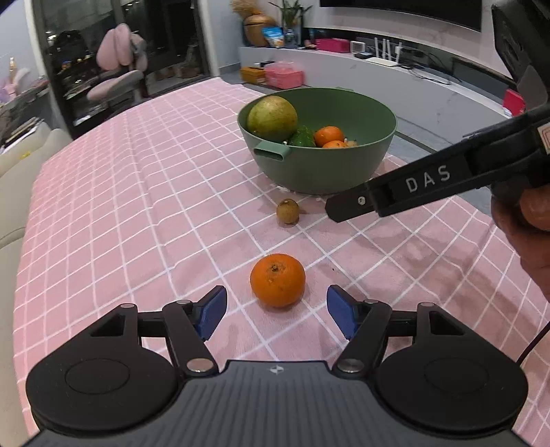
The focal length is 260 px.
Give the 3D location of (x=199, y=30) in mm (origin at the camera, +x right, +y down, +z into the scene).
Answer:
(-892, -2274, 2197)

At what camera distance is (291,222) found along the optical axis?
0.266 m

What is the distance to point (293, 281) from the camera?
0.639ft

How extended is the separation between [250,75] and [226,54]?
77.2cm

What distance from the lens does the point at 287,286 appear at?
0.193m

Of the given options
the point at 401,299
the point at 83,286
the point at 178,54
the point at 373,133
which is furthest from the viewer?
the point at 178,54

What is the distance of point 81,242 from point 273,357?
300 millimetres

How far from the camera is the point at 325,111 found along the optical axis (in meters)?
0.366

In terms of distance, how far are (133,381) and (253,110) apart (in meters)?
0.306

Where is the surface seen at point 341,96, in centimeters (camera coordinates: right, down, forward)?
(9.7, -19.9, 34.3)

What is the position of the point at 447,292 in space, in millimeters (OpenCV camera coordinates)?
(160, 59, 197)

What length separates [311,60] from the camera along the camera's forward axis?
166.2cm

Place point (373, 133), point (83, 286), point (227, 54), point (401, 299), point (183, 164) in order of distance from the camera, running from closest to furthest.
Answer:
1. point (401, 299)
2. point (83, 286)
3. point (373, 133)
4. point (183, 164)
5. point (227, 54)

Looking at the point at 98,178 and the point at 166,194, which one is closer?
the point at 166,194

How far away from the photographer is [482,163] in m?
0.074

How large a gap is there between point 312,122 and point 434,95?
1.228 m

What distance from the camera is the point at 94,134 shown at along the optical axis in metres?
0.593

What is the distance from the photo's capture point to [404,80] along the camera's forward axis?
3.909 feet

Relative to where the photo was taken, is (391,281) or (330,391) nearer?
(330,391)

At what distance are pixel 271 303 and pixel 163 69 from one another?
4.194 m

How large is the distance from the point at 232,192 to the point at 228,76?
2.675 metres

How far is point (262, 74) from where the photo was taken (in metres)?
1.963

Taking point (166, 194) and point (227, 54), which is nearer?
point (166, 194)
